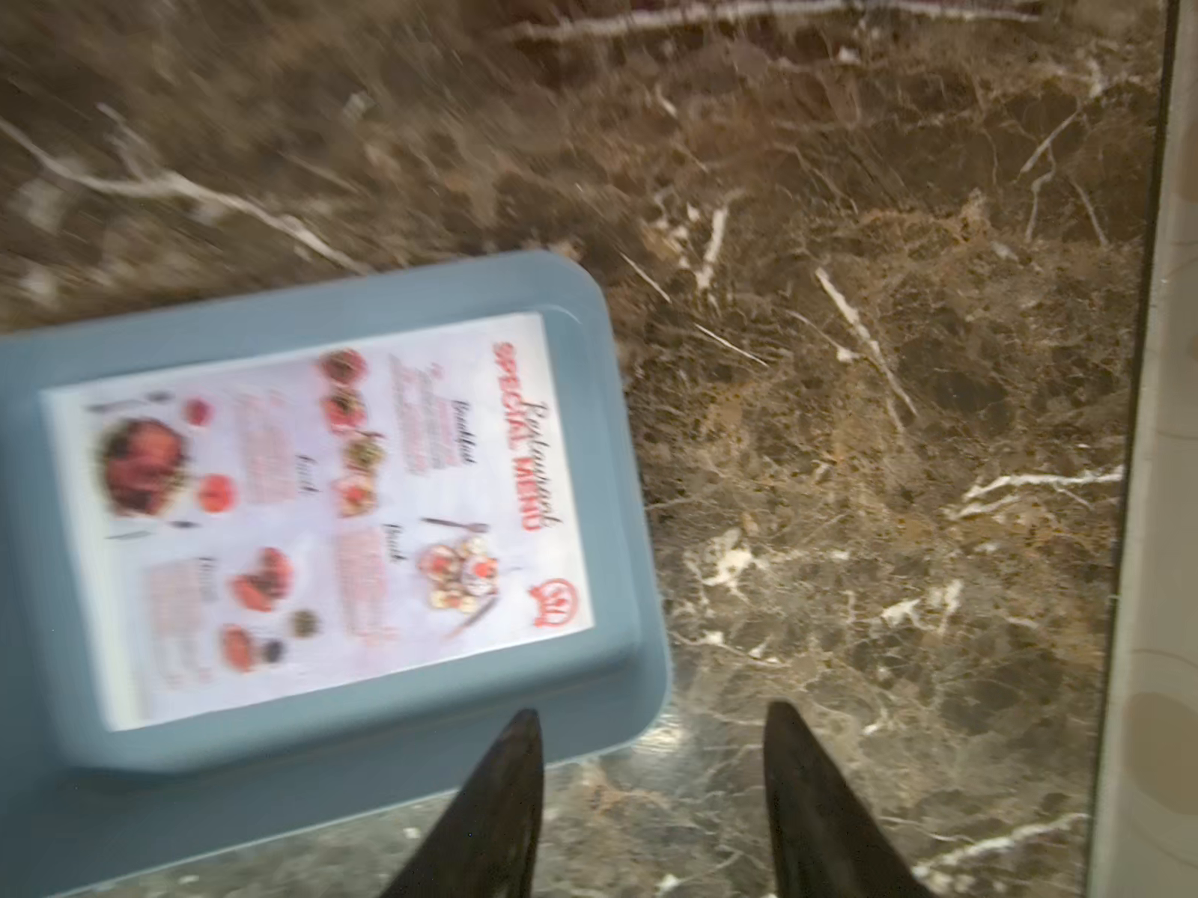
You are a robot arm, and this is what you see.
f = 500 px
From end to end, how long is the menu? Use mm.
213
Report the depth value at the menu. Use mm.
223
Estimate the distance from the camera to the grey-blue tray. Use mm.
211
